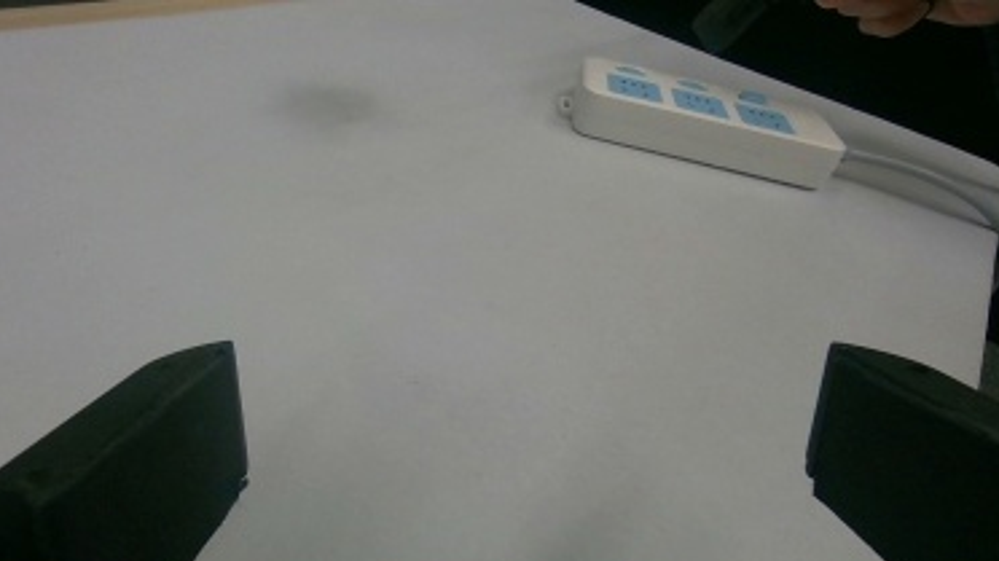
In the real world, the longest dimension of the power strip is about 16.8 cm.
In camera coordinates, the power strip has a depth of 35.1 cm.
